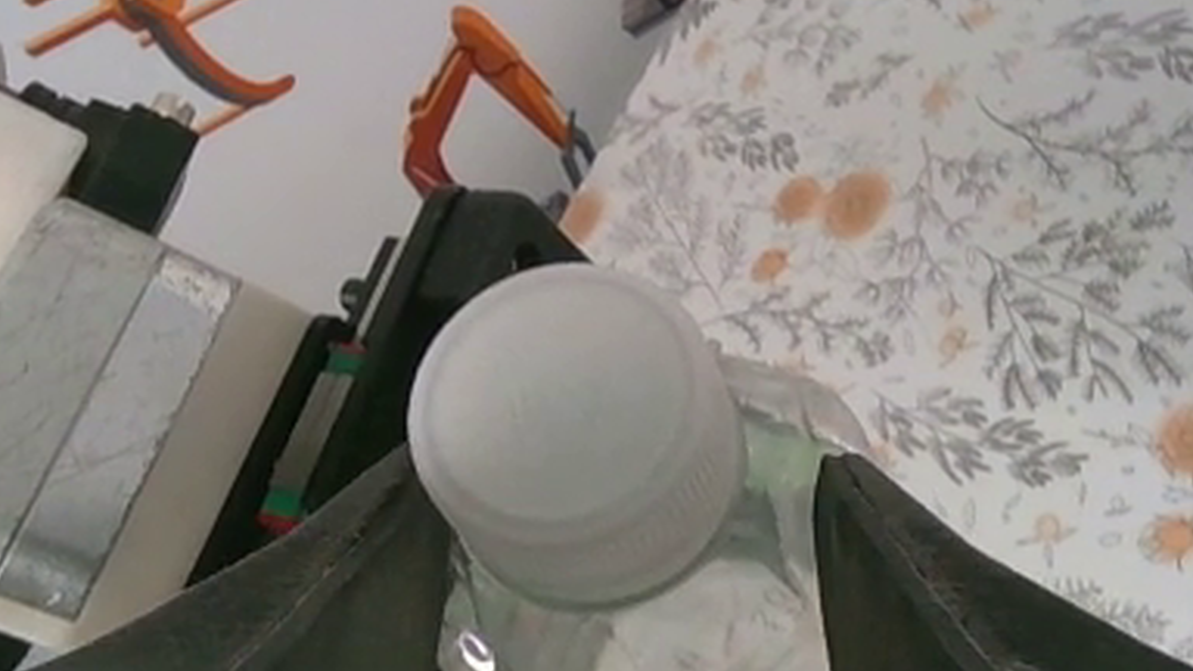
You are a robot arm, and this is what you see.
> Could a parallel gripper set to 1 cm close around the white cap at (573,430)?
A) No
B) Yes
A) No
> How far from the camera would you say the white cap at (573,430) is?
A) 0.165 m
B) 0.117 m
B) 0.117 m
